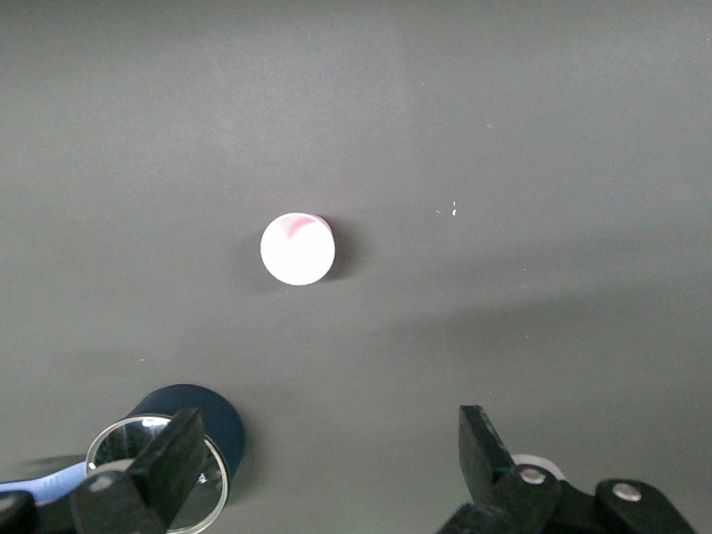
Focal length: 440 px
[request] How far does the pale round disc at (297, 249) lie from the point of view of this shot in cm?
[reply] 49.3 centimetres.
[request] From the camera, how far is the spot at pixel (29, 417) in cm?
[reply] 59.8 centimetres.
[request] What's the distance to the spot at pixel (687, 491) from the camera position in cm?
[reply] 57.2 centimetres.
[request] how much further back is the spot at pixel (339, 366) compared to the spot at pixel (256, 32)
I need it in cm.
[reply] 8.2 centimetres.
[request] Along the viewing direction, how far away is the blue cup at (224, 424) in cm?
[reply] 54.9 centimetres.
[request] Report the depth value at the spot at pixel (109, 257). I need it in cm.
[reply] 54.2 centimetres.
